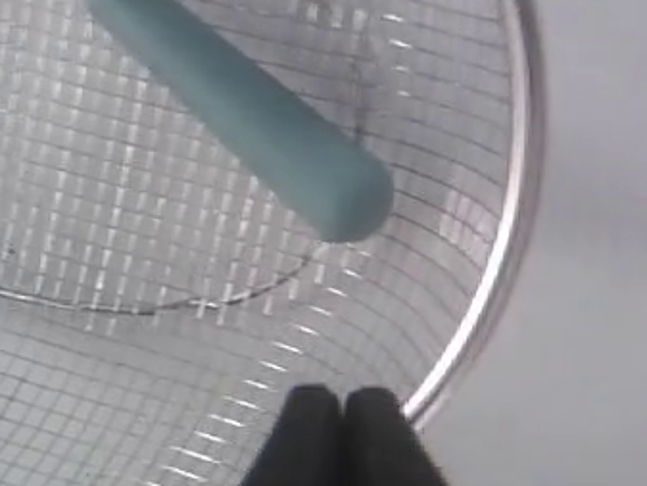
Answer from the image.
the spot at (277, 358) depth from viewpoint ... 10.8 inches
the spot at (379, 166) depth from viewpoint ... 9.2 inches
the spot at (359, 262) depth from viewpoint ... 10.5 inches
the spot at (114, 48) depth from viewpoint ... 10.8 inches
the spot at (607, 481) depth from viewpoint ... 10.1 inches
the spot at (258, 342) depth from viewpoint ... 10.8 inches
